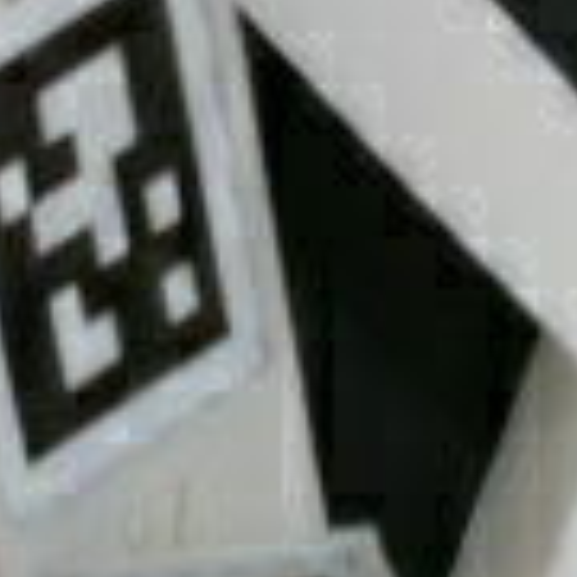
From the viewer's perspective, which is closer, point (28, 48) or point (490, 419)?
point (28, 48)

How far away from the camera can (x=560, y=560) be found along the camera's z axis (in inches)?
7.04

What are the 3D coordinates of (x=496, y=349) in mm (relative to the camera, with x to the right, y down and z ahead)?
(41, 7, 204)

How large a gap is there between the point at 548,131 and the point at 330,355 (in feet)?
0.160

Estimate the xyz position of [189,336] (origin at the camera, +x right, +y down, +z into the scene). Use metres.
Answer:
(-0.012, 0.003, 0.126)

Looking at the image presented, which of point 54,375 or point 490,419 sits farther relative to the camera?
point 490,419

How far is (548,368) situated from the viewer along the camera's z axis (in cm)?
19.8

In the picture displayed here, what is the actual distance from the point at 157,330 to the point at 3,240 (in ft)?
0.065

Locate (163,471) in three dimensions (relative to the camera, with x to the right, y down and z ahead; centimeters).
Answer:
(-1.6, 1.3, 12.6)

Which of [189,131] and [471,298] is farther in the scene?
[471,298]

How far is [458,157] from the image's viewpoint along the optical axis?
0.168m

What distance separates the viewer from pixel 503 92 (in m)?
0.169

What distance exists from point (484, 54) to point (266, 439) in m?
0.060

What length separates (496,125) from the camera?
0.169m

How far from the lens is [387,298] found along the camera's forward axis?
19.9cm

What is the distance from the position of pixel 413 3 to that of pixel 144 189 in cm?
5.8

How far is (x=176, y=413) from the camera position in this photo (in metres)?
0.126

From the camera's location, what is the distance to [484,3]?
0.166m

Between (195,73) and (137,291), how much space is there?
1.7cm

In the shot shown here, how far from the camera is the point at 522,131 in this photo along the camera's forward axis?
17.0 cm
